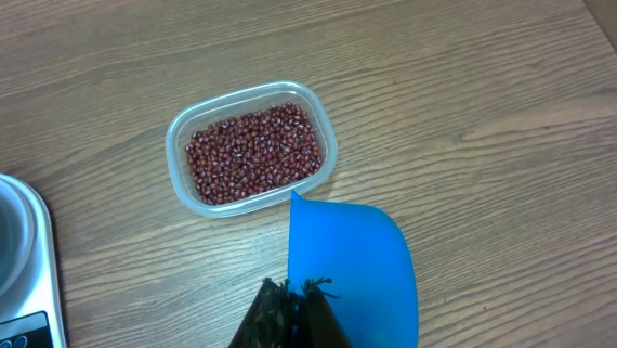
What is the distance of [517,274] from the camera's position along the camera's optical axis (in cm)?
39.1

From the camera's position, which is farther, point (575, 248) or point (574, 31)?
point (574, 31)

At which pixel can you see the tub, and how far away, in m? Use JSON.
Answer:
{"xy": [174, 158], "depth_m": 0.331}

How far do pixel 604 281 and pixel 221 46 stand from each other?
527 mm

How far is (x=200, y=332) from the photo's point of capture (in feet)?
1.173

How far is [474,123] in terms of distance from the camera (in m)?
0.439

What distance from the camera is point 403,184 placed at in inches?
16.22

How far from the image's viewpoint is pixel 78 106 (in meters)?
0.415

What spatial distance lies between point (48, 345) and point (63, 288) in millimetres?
54

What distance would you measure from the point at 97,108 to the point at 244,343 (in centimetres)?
44.3

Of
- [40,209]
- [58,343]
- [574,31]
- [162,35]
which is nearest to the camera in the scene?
[58,343]

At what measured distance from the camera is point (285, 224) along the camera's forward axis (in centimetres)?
39.2

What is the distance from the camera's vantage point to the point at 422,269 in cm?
38.7

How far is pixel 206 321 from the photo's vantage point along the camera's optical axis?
1.183 feet

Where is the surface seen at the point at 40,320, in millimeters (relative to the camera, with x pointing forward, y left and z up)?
(333, 262, -143)

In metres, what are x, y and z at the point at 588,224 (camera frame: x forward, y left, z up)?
(0.411, -0.324, -0.059)

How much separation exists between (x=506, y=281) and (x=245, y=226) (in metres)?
0.294
